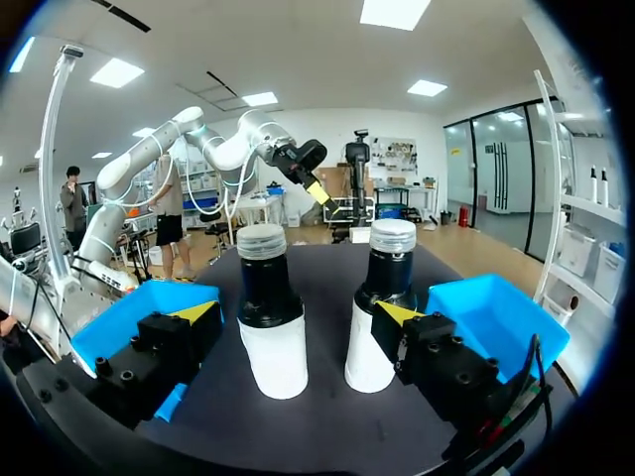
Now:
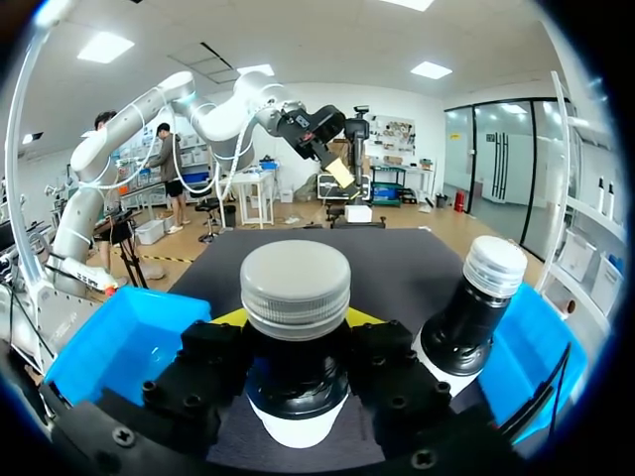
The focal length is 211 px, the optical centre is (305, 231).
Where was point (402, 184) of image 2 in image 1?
[406, 204]
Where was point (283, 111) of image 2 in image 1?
[275, 146]
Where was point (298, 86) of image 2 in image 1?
[302, 113]
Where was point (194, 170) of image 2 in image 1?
[204, 195]
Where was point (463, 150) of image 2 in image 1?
[464, 164]
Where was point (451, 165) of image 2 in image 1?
[454, 180]
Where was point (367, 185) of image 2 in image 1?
[371, 207]
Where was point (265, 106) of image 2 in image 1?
[262, 142]
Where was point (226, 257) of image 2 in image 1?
[233, 268]
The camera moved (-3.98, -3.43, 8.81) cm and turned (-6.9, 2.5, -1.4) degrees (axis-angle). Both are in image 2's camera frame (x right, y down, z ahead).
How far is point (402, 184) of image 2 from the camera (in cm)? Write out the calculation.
Same point in image 1: (406, 204)
Lens distortion: too large to triangulate
Depth ≈ 401.3 cm
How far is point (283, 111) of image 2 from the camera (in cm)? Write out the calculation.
Same point in image 1: (275, 146)
Lens distortion: too large to triangulate
Depth ≈ 33.1 cm
